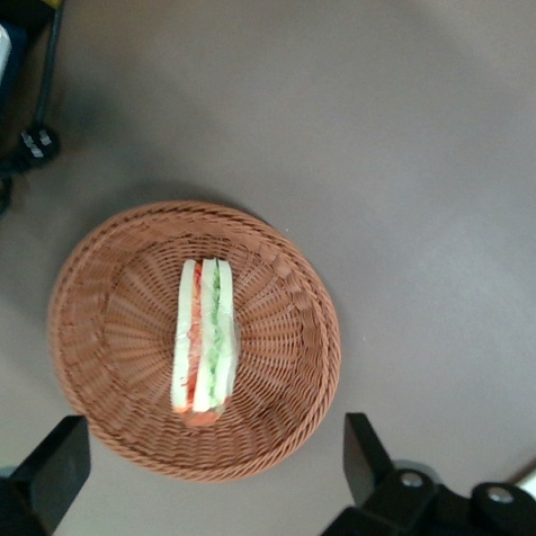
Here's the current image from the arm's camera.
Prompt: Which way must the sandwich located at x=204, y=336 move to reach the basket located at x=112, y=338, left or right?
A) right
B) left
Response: B

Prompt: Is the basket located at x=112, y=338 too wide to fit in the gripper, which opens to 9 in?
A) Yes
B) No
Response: A

